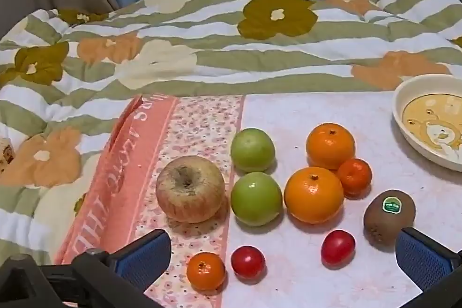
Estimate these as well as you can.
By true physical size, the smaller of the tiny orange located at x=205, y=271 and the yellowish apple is the tiny orange.
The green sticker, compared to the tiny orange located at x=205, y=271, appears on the right side in the image.
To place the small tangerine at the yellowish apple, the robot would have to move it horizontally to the left in the image.
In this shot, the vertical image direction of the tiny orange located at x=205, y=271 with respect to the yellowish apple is down.
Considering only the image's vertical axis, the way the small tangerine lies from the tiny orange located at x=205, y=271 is up.
